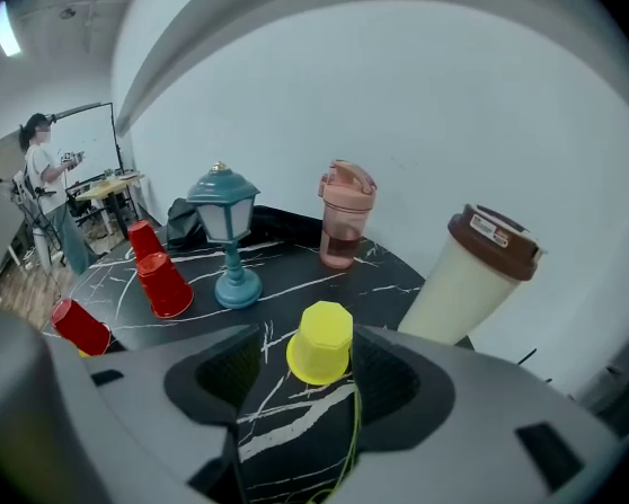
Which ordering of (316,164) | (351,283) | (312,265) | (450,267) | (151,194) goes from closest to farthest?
(450,267)
(351,283)
(312,265)
(316,164)
(151,194)

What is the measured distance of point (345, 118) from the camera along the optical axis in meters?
0.331

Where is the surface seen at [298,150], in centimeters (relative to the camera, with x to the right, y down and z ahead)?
(-4.3, -28.3, 42.5)

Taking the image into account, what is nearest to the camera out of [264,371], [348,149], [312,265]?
[264,371]

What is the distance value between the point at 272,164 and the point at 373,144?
312 millimetres

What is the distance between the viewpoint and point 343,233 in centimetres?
29.0

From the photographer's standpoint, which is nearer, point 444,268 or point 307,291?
point 444,268

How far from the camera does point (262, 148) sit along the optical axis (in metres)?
0.474

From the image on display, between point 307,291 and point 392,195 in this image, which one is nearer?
point 307,291

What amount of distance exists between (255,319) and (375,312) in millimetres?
181

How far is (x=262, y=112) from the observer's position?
0.408m

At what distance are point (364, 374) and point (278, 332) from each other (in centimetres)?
15.8

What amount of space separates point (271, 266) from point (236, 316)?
11.7cm

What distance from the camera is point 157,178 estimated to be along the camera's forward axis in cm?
109.5

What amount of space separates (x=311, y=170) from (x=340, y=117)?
157 mm

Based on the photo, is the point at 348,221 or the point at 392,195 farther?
the point at 392,195

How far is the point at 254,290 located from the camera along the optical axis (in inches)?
9.47

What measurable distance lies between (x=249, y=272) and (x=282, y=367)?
0.487 feet

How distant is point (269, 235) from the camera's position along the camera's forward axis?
1.189 feet

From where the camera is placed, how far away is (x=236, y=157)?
544 millimetres

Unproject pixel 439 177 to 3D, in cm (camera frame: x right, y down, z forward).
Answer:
(26.9, -15.5, 30.2)

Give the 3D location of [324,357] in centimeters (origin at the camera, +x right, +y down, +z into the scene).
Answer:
(1.0, 9.7, 14.2)

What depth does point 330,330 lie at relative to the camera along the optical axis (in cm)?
14.2
